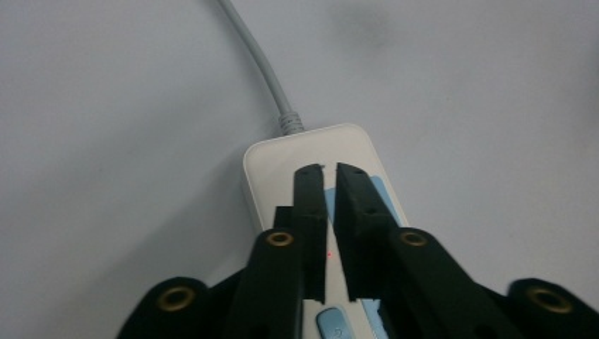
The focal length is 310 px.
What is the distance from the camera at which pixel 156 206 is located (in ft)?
0.52

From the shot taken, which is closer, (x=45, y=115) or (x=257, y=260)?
(x=257, y=260)

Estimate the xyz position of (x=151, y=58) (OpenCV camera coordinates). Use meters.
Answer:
(-0.090, -0.068, 0.187)

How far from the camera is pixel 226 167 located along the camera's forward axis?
0.17 meters

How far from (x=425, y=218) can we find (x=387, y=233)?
4.97 inches

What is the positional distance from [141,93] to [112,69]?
24mm

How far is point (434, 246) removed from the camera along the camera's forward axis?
69 mm

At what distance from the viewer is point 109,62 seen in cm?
18.1

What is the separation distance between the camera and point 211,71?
193mm

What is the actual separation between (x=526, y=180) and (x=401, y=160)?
0.313 ft

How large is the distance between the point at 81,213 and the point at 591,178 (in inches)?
13.15

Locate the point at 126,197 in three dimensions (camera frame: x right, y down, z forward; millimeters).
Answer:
(-88, 14, 156)

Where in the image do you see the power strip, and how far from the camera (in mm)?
(311, 151), 155 mm

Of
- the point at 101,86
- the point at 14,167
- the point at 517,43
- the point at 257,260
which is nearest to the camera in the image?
the point at 257,260

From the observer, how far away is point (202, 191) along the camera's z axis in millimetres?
165

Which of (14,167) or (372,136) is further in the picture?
(372,136)

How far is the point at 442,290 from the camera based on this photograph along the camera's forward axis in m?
0.06

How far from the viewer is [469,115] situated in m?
0.23
